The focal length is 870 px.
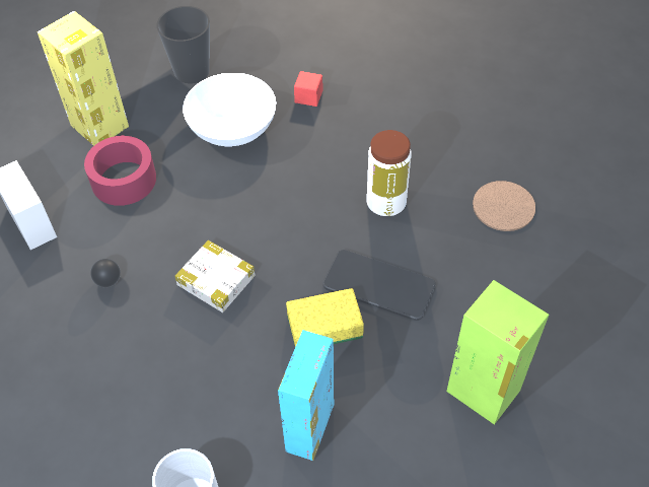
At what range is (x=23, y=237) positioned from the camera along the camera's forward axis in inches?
52.05

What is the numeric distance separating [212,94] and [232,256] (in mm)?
337

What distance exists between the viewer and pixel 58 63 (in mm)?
1314

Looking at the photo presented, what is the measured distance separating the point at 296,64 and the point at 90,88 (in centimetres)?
37.8

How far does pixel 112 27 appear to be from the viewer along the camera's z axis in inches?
63.27

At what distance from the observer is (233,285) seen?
4.074ft

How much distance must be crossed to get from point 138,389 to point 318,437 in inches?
10.22

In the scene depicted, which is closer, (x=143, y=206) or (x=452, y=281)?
(x=452, y=281)

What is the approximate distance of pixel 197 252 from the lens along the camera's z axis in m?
1.277

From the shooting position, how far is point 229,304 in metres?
1.252

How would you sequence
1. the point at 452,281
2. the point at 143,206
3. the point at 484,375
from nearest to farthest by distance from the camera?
the point at 484,375 → the point at 452,281 → the point at 143,206

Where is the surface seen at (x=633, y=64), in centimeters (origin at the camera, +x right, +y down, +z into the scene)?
(54.3, -31.5, 153.2)

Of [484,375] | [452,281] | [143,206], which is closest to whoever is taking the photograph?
[484,375]

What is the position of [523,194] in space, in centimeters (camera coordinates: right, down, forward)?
(31.1, -7.7, 136.0)

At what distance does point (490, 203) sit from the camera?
53.16 inches

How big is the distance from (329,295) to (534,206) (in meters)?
0.368

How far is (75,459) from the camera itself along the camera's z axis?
112.1 cm

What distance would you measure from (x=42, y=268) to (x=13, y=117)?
329 mm

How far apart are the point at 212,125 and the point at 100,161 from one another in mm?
195

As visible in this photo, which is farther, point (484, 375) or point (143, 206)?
point (143, 206)

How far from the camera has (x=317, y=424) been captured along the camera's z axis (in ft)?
3.516

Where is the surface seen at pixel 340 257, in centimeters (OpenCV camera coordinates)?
(2.3, 2.0, 129.0)
